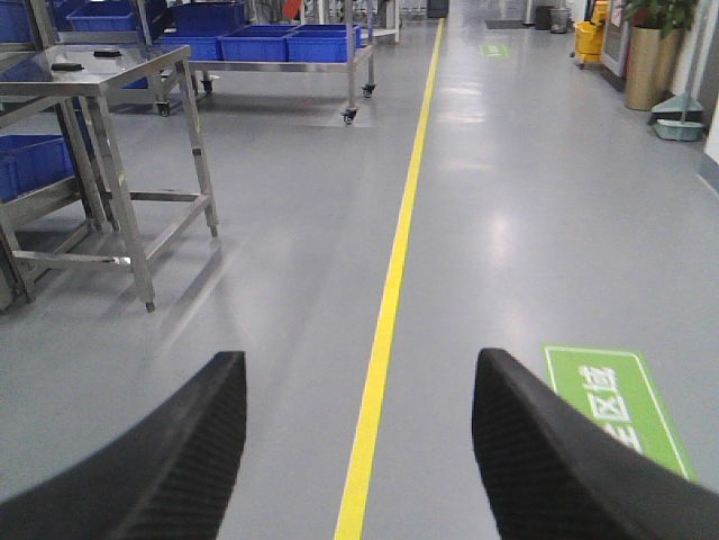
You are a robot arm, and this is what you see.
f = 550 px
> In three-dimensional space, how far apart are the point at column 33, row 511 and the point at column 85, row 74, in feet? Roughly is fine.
6
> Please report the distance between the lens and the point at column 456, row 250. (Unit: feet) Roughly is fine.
8
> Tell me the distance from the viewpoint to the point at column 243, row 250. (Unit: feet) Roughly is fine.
8
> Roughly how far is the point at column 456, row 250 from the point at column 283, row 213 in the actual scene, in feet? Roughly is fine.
3
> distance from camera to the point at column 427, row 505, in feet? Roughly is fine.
4
